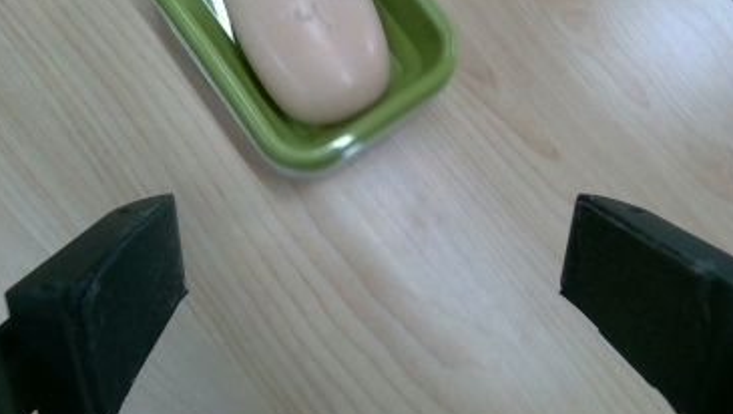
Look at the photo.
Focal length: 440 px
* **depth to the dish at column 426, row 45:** 18.7 centimeters
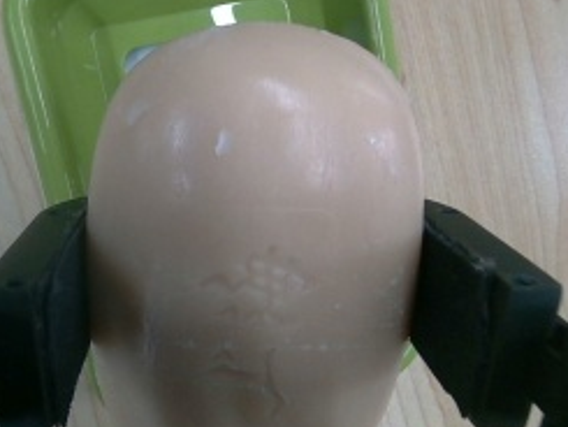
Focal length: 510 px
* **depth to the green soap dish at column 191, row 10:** 14.1 centimeters
